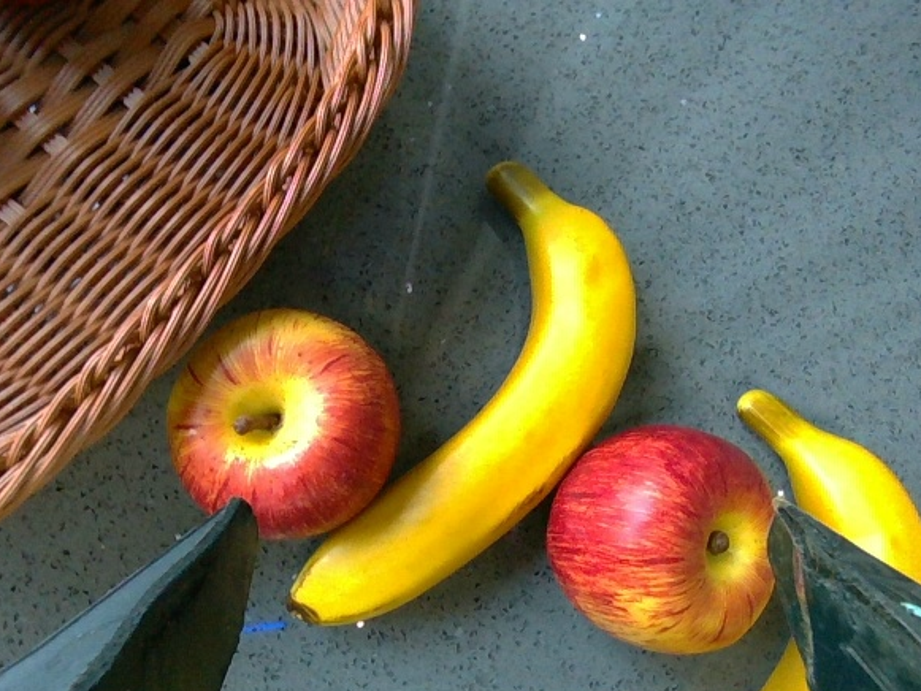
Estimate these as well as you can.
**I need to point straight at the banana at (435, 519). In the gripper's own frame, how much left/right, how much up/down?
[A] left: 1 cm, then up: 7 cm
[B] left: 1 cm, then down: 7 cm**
[B]

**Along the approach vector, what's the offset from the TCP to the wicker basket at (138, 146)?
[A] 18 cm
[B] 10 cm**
[A]

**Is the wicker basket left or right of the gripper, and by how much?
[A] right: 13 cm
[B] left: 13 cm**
[B]

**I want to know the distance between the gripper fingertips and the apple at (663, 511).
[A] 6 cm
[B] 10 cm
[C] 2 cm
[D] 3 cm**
[B]

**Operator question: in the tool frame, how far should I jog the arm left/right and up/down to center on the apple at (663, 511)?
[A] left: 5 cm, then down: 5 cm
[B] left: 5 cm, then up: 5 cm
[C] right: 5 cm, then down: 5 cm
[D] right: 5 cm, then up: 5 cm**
[C]

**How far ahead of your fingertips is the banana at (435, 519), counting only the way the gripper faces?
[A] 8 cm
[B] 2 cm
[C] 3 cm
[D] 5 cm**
[A]

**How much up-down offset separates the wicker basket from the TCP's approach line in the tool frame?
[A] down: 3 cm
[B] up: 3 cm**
[B]

